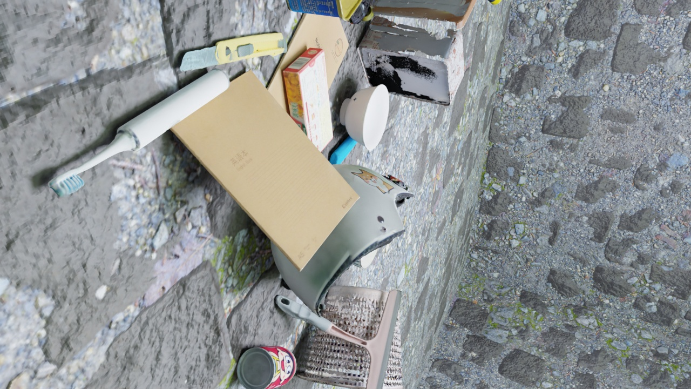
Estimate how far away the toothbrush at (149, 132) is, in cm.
47.1
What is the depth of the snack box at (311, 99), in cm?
73.9
